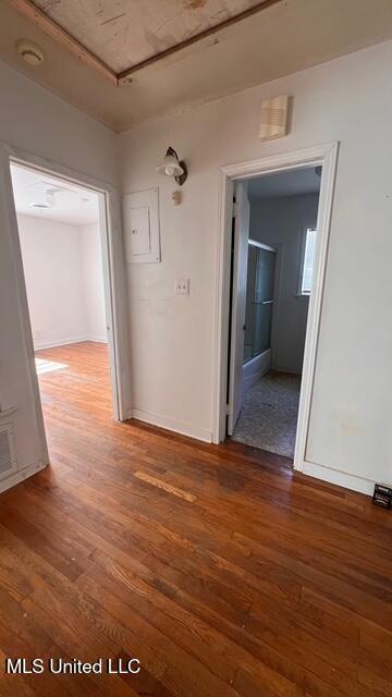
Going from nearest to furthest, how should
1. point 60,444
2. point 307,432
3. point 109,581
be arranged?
1. point 109,581
2. point 307,432
3. point 60,444

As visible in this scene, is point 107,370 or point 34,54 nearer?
point 34,54

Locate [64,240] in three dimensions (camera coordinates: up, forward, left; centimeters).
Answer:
(222, 578, 269)

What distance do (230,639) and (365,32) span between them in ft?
8.95

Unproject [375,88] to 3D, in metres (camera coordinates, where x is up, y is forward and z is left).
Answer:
(1.33, 1.45, -0.92)

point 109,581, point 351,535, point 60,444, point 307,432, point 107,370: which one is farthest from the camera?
point 107,370

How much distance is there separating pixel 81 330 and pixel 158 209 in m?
4.75

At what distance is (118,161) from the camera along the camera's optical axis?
233cm

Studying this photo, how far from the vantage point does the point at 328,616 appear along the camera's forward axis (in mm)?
1150

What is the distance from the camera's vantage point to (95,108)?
198 centimetres

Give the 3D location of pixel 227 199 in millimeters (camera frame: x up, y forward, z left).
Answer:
(1024, 1939, -214)

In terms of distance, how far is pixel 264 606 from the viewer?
3.88ft

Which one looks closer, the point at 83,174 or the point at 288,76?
the point at 288,76

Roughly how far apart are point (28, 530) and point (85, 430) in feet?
3.41

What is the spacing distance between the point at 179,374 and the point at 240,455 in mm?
821

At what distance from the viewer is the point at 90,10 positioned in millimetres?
1262

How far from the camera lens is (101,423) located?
268 cm

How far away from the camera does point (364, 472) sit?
1.80 m

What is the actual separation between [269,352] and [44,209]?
14.5 feet

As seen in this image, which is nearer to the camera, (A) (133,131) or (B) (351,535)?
(B) (351,535)

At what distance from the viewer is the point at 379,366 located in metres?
1.66

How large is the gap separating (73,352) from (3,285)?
3.83m

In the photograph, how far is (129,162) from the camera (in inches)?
89.7
